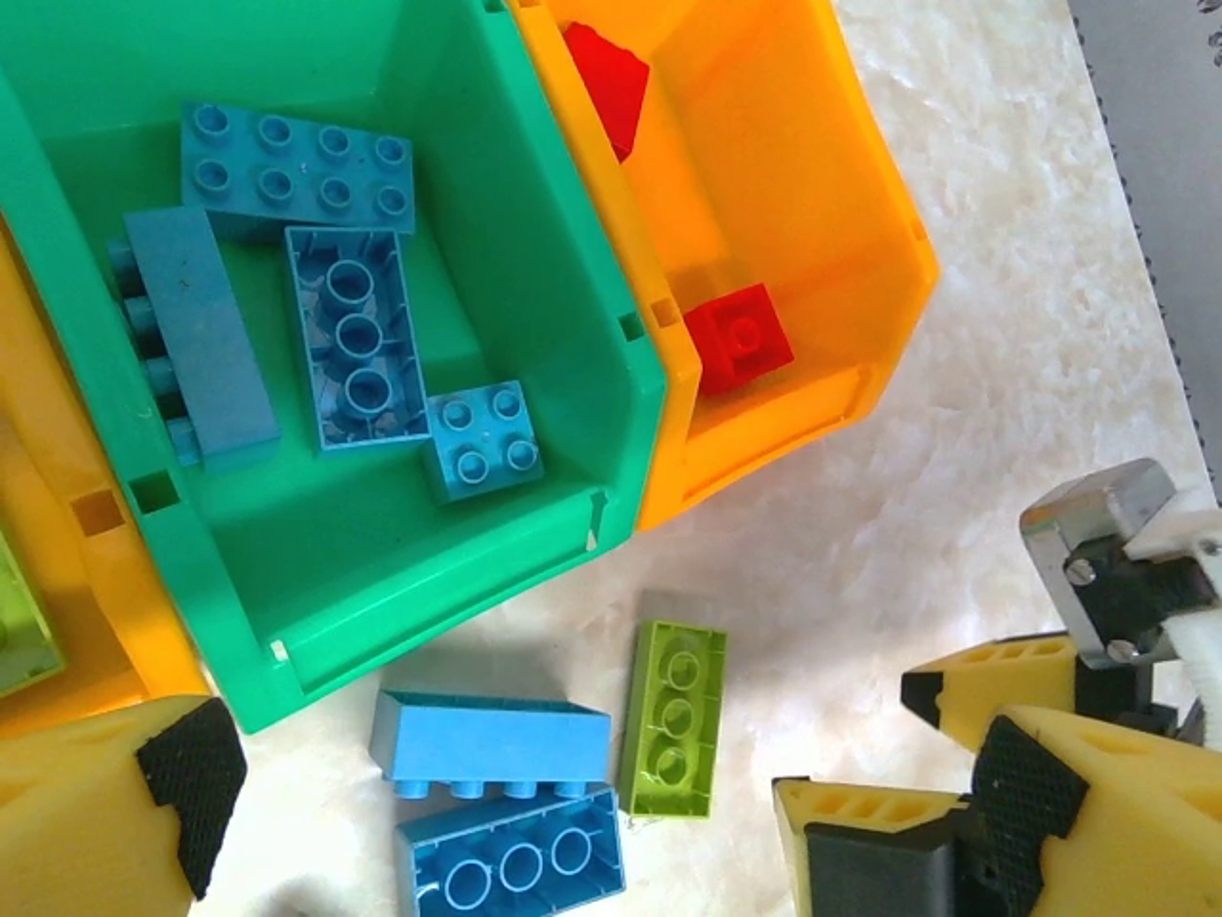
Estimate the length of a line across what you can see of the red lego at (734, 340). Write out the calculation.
True size ≈ 3.2 cm
Edge pixels: (720, 299), (749, 380)
Size in pixels = √((749 - 720)² + (380 - 299)²) = 86 px
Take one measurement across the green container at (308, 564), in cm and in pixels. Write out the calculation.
True size ≈ 12.0 cm
Edge pixels: (81, 387), (576, 170)
Size in pixels = √((576 - 81)² + (387 - 170)²) = 540 px
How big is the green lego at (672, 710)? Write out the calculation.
True size ≈ 6.4 cm
Edge pixels: (661, 816), (682, 626)
Size in pixels = √((682 - 661)² + (816 - 626)²) = 191 px
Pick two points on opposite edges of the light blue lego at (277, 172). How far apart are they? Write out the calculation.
True size ≈ 6.3 cm
Edge pixels: (182, 172), (411, 172)
Size in pixels = 411 - 182 = 229 px
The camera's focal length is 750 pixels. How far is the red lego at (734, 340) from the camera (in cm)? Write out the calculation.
Depth = focal length · true size / size in pixels = 750 · 3.2 / 86 = 27.9 cm
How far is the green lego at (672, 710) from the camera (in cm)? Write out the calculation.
Depth = focal length · true size / size in pixels = 750 · 6.4 / 191 = 25.1 cm
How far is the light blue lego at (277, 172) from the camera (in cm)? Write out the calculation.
Depth = focal length · true size / size in pixels = 750 · 6.3 / 229 = 20.6 cm
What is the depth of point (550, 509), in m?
0.212
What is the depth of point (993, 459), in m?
0.373
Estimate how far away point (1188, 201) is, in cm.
49.6
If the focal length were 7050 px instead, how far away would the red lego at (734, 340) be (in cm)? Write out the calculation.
Depth = focal length · true size / size in pixels = 7050 · 3.2 / 86 = 262.3 cm
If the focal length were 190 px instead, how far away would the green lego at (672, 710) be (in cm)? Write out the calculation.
Depth = focal length · true size / size in pixels = 190 · 6.4 / 191 = 6.4 cm
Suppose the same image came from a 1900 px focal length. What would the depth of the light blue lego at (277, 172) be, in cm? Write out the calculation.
Depth = focal length · true size / size in pixels = 1900 · 6.3 / 229 = 52.3 cm
